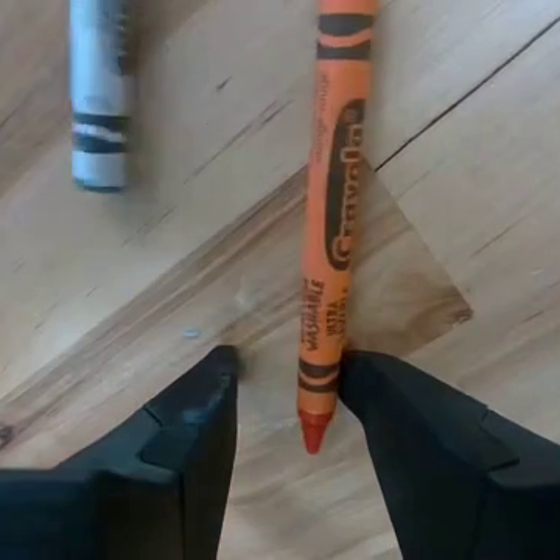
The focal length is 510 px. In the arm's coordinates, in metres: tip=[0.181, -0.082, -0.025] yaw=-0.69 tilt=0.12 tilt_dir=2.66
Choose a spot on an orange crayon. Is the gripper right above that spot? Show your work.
Orange crayon: pixel (329, 234)
Spot straight below the gripper: (308, 372)
Error right in the image ≈ 0.003 m
Error up in the image ≈ 0.035 m
Image right, in the arm's axes = (cos(yaw), sin(yaw)) = (cos(-0.69), sin(-0.69)) = (0.771, -0.637)
Image up, in the arm's axes = (-sin(yaw), cos(yaw)) = (0.637, 0.771)
Move = error right × image right + error up × image up = 0.003 × (0.771, -0.637) + 0.035 × (0.637, 0.771) = (0.025, 0.025) m
Goal = tip + move = (0.181, -0.082) + (0.025, 0.025) = (0.206, -0.057) m
Distance to move = √(0.025² + 0.025²) = 0.035 m
Lined up (within 0.02 m)? 0.035 ≥ 0.02, so no
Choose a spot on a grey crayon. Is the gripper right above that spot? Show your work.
Grey crayon: pixel (100, 94)
Spot straight below the gripper: (308, 372)
Error right in the image ≈ -0.035 m
Error up in the image ≈ 0.057 m
Image right, in the arm's axes = (cos(yaw), sin(yaw)) = (cos(-0.69), sin(-0.69)) = (0.771, -0.637)
Image up, in the arm's axes = (-sin(yaw), cos(yaw)) = (0.637, 0.771)
Move = error right × image right + error up × image up = -0.035 × (0.771, -0.637) + 0.057 × (0.637, 0.771) = (0.009, 0.066) m
Goal = tip + move = (0.181, -0.082) + (0.009, 0.066) = (0.190, -0.016) m
Distance to move = √(0.009² + 0.066²) = 0.067 m
Lined up (within 0.02 m)? 0.067 ≥ 0.02, so no
